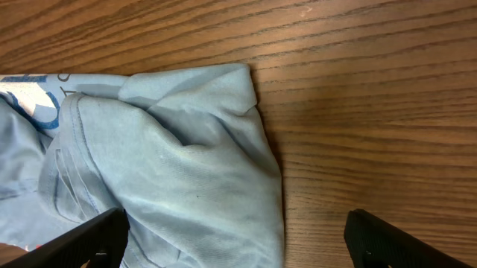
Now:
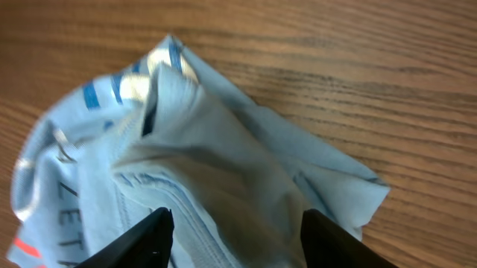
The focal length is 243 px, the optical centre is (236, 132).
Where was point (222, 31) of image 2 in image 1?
[24, 18]
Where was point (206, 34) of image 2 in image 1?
[18, 26]
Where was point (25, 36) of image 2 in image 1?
out of view
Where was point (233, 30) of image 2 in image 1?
[30, 14]
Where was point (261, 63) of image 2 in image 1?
[57, 30]
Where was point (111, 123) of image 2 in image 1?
out of view
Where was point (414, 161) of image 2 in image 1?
[181, 56]
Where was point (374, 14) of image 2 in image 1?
out of view
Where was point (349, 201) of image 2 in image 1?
[135, 107]
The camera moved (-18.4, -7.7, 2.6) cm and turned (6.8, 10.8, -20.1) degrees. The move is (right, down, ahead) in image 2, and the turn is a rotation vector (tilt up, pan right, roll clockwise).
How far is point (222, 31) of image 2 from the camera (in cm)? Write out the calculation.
Match in image 1: (24, 18)
Lens distortion: small
With the camera's turn undone = (24, 18) rotated by (-6.8, -10.8, 20.1) degrees = (6, -46)
Parallax in x = 6 - 222 = -216 px
Pixels from centre = 6 - 236 = -230 px
Depth = (focal length * move right - pixels from centre * move ahead) / parallax = (243 * (-18.4) - (-230) * 2.6) / (-216) = (-4471.2 - (-598)) / (-216) = -3873.2 / (-216) = 17.9 cm
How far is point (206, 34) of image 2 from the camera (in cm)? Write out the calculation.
Match in image 1: (18, 26)
Lens distortion: small
With the camera's turn undone = (18, 26) rotated by (-6.8, -10.8, 20.1) degrees = (-5, -42)
Parallax in x = -5 - 206 = -211 px
Pixels from centre = -5 - 236 = -241 px
Depth = (focal length * move right - pixels from centre * move ahead) / parallax = (243 * (-18.4) - (-241) * 2.6) / (-211) = (-4471.2 - (-626.6)) / (-211) = -3844.6 / (-211) = 18.2 cm
